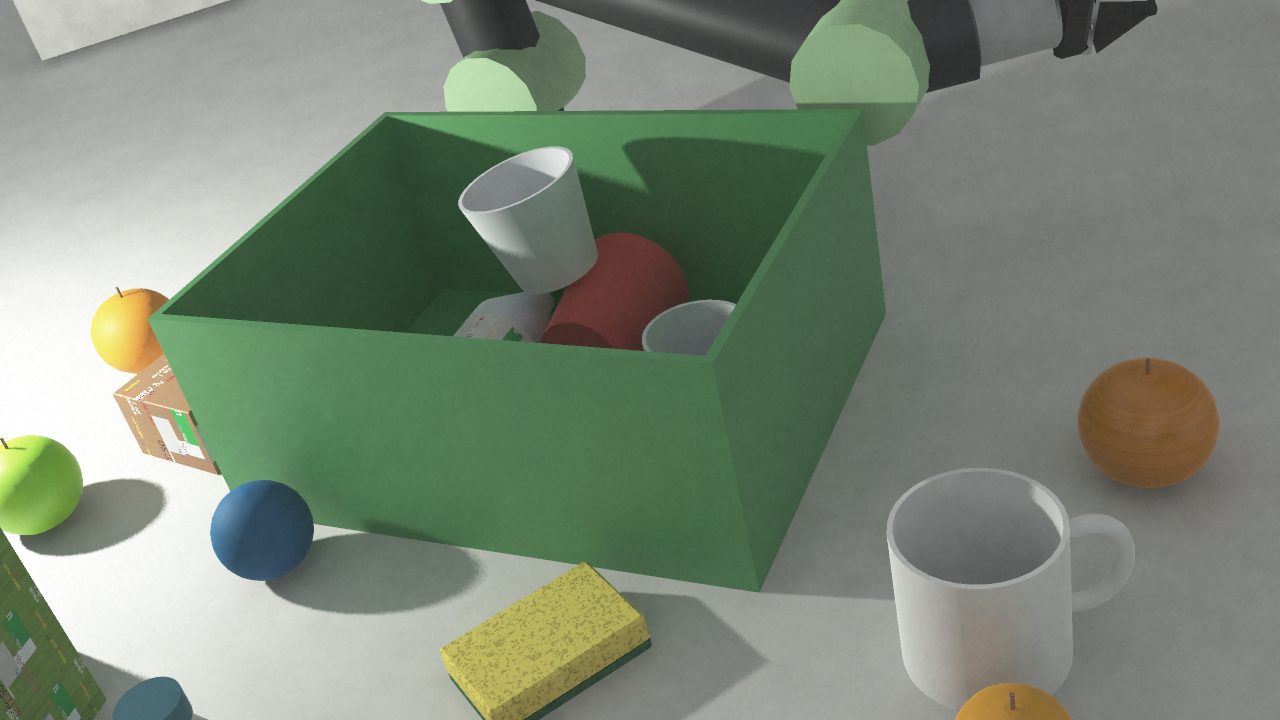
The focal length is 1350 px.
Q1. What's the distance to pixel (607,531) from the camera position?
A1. Close to 83.3 cm.

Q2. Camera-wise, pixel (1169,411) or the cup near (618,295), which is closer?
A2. I'd say pixel (1169,411).

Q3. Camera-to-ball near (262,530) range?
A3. About 87.1 cm from the camera.

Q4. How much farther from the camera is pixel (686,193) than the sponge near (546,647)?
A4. Pixel (686,193) sits 25.1 cm further back.

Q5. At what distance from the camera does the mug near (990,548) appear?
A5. It's roughly 75.4 cm from the lens.

